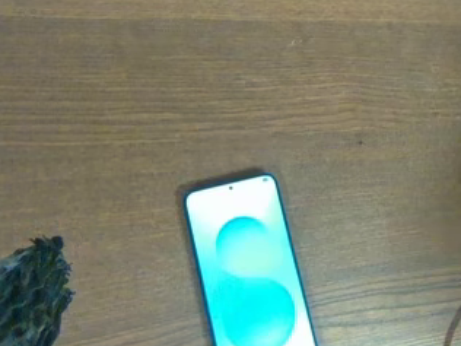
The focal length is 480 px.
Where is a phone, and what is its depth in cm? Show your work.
Location: (238, 229)
Opposite edges: (203, 292), (298, 270)
Apparent size = √((298 - 203)² + (292 - 270)²) = 98 px
Real size ≈ 7.5 cm
Distance = focal length × real size / apparent size = 480 × 7.5 / 98 = 36.7 cm
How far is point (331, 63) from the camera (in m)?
0.442
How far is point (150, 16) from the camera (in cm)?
40.2
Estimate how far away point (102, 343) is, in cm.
32.9
